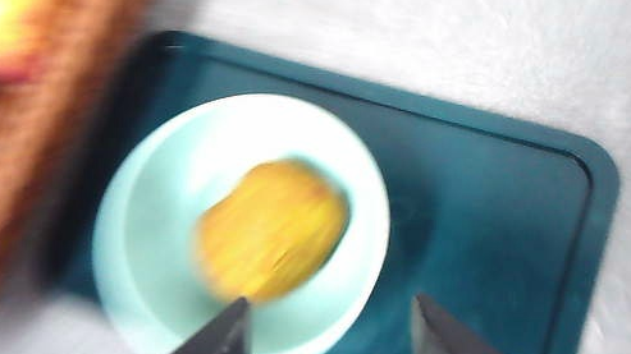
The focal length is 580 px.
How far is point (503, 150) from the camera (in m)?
0.29
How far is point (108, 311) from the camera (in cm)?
30.1
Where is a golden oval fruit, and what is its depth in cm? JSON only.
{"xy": [270, 229], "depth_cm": 25.0}
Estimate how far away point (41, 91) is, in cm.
26.9
